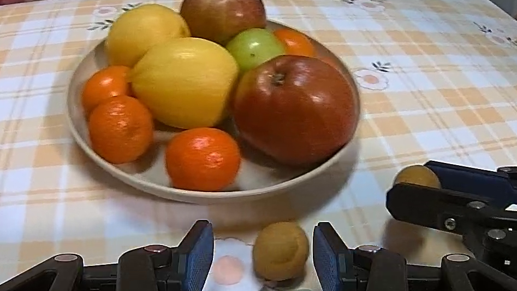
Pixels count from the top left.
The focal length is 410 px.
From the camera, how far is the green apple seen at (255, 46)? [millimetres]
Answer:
262 mm
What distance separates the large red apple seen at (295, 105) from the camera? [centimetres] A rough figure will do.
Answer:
21 cm
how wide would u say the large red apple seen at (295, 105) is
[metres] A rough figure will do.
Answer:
0.07 m
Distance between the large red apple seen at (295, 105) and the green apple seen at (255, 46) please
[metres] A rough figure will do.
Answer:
0.07 m
